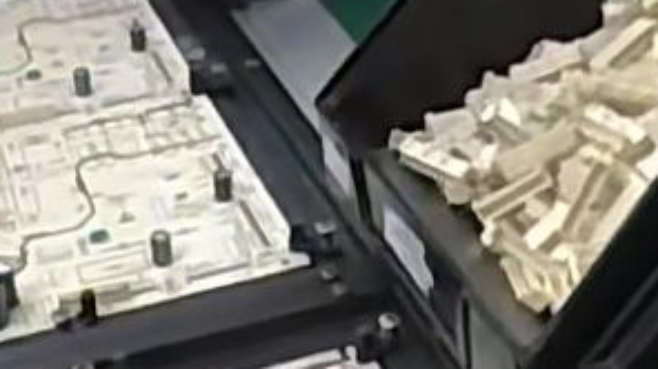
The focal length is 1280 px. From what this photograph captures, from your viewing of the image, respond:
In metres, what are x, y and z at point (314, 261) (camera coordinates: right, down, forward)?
(-0.006, 0.030, 0.510)

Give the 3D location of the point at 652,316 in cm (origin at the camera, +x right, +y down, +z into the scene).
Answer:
(8.7, 3.6, 35.1)

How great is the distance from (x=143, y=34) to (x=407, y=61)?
0.212 meters

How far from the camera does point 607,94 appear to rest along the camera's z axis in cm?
45.2

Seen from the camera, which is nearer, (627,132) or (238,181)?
(627,132)

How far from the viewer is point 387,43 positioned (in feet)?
1.552

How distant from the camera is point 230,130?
1.990 ft

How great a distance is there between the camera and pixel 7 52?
2.190 ft

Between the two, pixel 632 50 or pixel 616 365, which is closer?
pixel 616 365

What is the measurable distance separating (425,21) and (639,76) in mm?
81

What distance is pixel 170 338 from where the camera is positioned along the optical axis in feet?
1.519

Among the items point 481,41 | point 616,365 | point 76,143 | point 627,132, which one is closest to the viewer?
point 616,365

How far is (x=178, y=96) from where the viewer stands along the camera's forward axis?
621mm

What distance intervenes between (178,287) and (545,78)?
6.36 inches

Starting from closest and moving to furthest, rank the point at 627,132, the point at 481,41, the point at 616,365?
the point at 616,365
the point at 627,132
the point at 481,41

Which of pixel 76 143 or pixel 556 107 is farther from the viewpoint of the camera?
pixel 76 143

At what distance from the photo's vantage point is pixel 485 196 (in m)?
0.454

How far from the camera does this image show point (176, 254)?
51.4cm

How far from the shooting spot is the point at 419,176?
1.535 ft

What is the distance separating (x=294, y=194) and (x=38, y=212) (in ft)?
0.360

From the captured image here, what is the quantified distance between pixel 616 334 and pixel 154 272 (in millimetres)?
209

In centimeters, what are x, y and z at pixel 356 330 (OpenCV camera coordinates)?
(1.0, 5.3, 46.7)

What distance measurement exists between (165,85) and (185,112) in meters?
0.028
